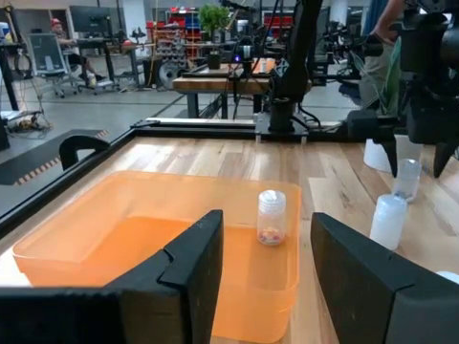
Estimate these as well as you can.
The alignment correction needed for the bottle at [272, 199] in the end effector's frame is 2.3cm right and 9.6cm down.
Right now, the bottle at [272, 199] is 25.7cm from the gripper tips.
